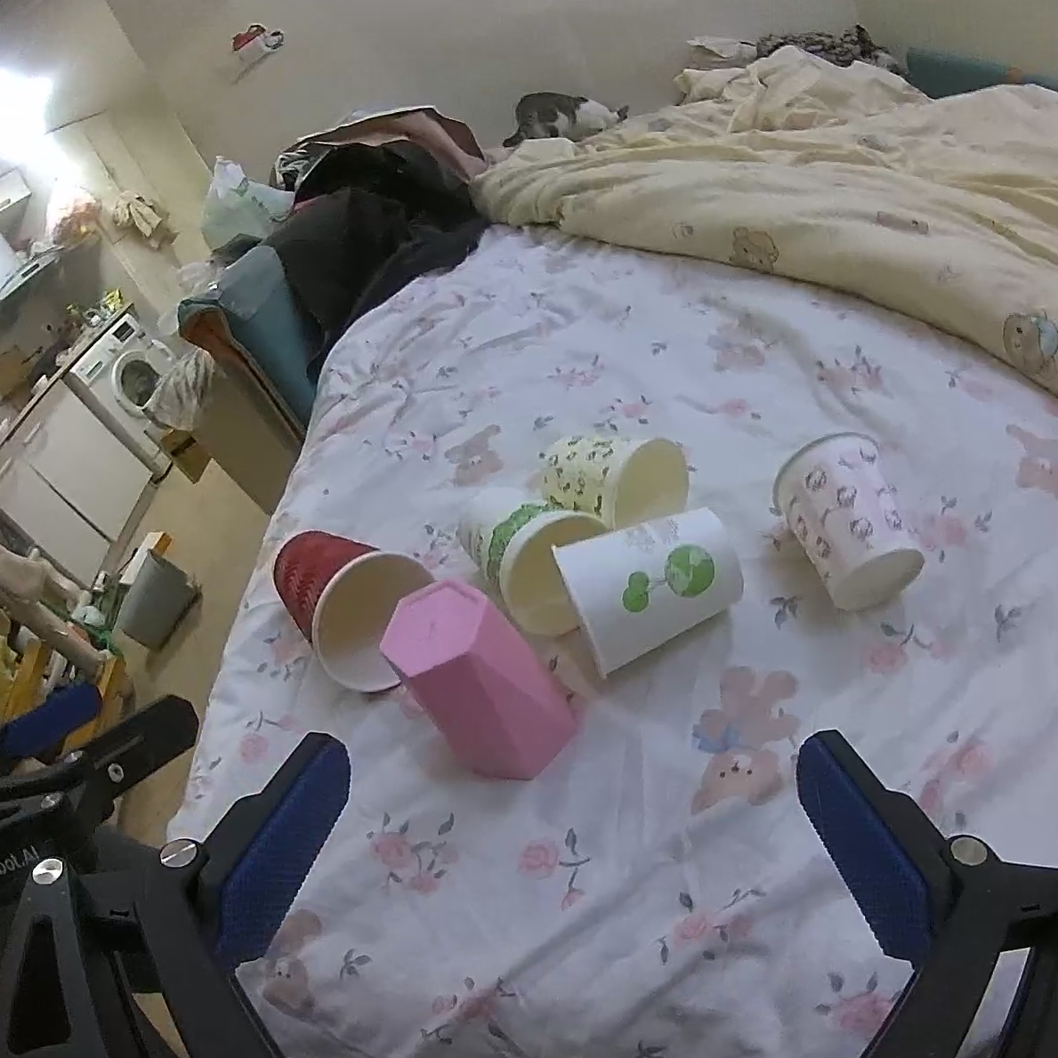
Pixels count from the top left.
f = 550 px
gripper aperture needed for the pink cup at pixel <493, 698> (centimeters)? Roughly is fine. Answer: around 5 cm
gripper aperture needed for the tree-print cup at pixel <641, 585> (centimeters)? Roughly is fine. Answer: around 6 cm
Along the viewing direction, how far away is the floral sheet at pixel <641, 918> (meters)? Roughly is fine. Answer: around 0.20 m
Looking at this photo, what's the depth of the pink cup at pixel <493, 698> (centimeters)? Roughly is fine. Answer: around 23 cm
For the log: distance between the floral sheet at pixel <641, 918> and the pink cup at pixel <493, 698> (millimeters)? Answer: around 116 mm
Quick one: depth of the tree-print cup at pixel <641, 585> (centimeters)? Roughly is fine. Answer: around 25 cm
